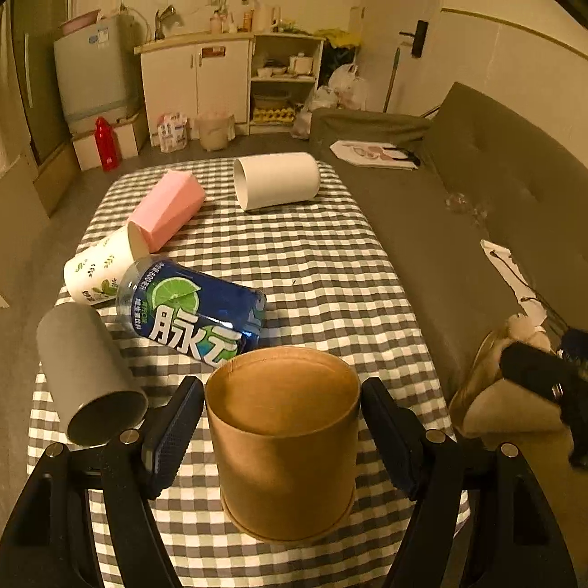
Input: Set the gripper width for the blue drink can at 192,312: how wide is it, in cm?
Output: Around 6.1cm across.
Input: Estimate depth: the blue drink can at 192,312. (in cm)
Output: Somewhere near 17.8cm.
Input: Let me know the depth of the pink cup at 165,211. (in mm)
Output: Somewhere near 271mm.
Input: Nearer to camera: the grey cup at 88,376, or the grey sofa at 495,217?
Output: Pretty sure it's the grey cup.
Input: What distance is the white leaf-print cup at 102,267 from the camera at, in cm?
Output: Maybe 20.9cm.
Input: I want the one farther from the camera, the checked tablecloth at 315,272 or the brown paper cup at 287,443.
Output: The checked tablecloth sits farther back.
